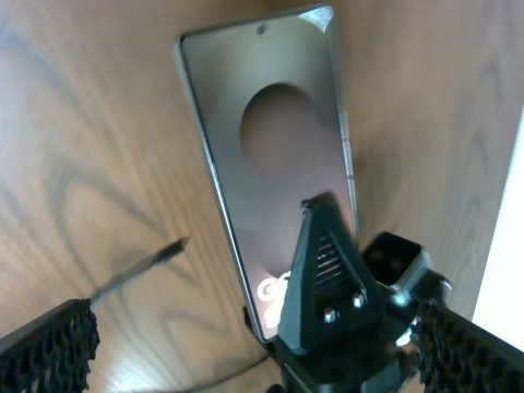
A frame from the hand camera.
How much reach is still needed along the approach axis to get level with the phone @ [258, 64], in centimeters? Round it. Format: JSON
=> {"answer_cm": 9}
